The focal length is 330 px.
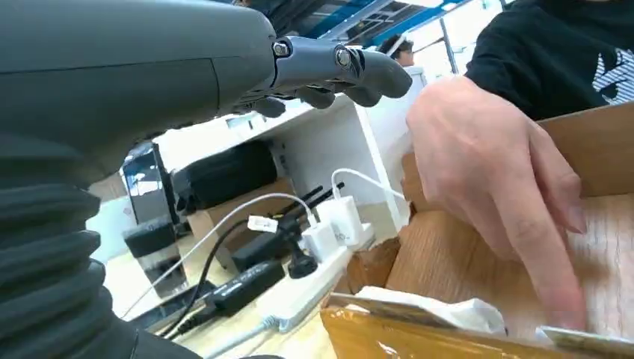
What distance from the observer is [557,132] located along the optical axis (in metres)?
0.233

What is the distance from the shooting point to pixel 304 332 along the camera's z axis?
0.318m

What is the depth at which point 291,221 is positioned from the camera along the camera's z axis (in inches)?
22.76
